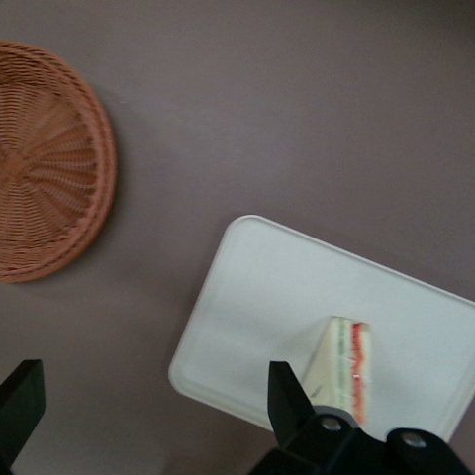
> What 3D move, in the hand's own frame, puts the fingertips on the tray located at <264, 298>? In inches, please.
right 4.6 in, down 3.1 in, forward 13.4 in
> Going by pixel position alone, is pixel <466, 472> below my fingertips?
yes
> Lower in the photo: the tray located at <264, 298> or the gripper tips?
the gripper tips
